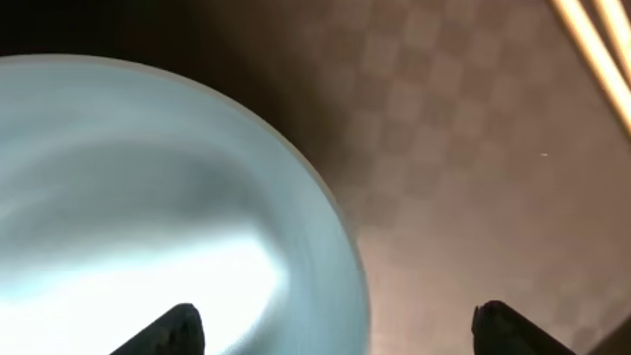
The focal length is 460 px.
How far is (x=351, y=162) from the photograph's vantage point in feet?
0.490

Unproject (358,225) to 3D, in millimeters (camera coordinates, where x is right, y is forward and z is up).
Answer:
(14, 152, -16)

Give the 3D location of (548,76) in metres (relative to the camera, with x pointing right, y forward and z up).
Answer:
(0.087, 0.163, 0.037)

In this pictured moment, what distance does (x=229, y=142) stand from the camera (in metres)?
0.129

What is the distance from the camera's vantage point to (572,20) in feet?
0.523

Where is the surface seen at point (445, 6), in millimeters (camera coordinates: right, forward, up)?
(44, 151, 58)

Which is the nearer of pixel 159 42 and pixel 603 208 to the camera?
pixel 159 42

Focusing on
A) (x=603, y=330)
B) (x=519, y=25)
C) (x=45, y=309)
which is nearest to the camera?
(x=45, y=309)

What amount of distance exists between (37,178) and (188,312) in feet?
0.211

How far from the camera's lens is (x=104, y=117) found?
0.391 feet

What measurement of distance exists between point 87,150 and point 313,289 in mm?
73

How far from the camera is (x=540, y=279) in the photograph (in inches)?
6.75

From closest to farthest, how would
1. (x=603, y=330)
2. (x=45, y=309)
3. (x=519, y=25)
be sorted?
1. (x=45, y=309)
2. (x=519, y=25)
3. (x=603, y=330)

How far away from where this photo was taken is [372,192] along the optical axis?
0.152m

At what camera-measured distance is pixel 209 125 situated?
0.126 meters

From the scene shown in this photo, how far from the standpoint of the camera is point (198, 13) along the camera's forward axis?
0.134 meters

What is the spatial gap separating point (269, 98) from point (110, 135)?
46 mm

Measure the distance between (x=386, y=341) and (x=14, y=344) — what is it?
0.367ft

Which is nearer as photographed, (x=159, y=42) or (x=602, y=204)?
(x=159, y=42)

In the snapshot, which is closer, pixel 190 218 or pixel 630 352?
pixel 190 218

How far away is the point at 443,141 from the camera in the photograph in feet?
0.512

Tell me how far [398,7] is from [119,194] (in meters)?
0.103

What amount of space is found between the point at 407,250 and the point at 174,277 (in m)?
0.076
